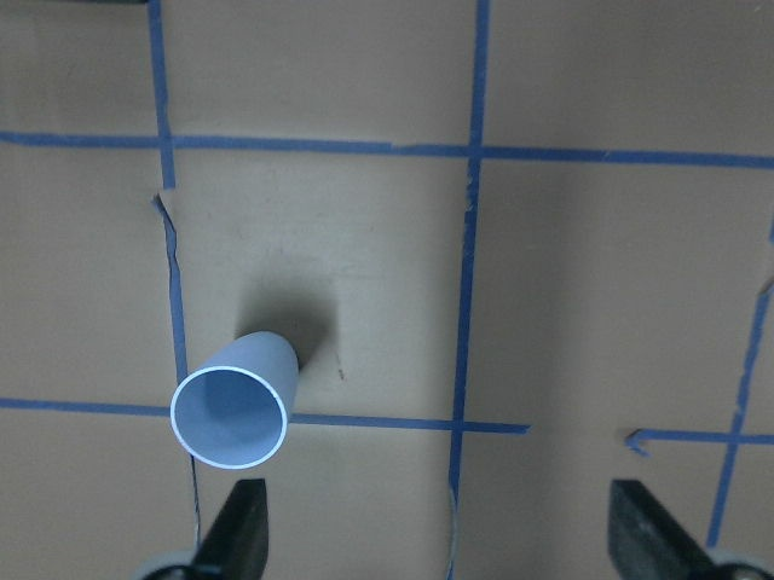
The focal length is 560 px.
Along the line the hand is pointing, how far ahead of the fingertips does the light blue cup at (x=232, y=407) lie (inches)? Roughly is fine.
11 inches
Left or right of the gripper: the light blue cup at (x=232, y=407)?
left
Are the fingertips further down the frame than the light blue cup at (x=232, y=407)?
yes
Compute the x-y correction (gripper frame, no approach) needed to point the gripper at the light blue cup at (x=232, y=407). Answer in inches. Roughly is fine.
6 inches left, then 3 inches down
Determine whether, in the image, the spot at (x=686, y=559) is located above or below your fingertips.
below
